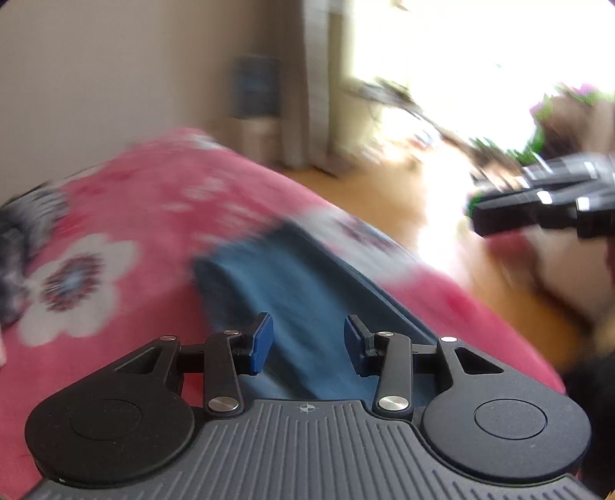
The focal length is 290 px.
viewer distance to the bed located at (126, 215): 0.46 metres
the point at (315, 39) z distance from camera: 1.28 metres
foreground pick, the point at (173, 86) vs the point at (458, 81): the point at (173, 86)
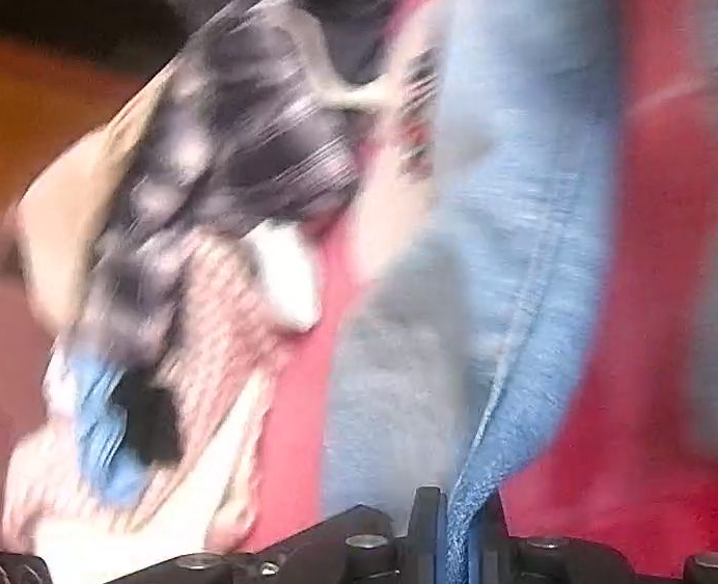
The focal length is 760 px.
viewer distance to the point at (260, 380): 0.58 metres
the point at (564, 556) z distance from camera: 0.09 metres
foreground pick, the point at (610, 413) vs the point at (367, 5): the point at (610, 413)
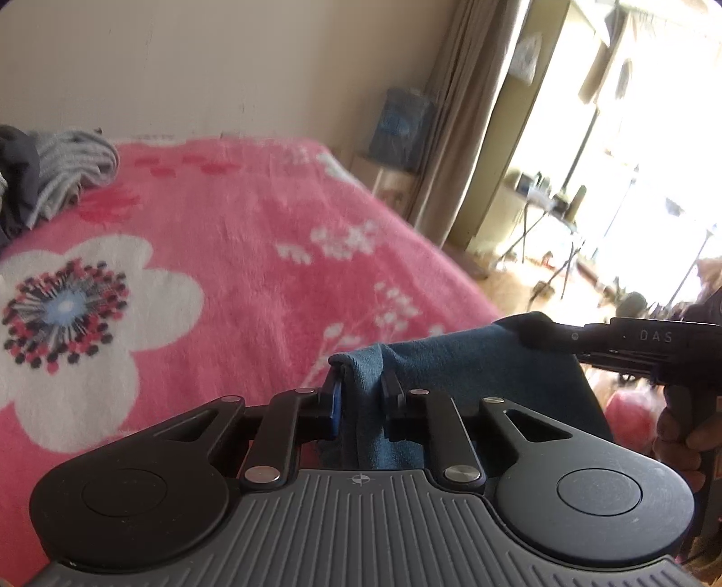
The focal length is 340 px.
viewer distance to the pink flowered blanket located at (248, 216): 0.41 metres
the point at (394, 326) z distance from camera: 0.31 metres
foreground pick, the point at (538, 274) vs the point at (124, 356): the point at (124, 356)
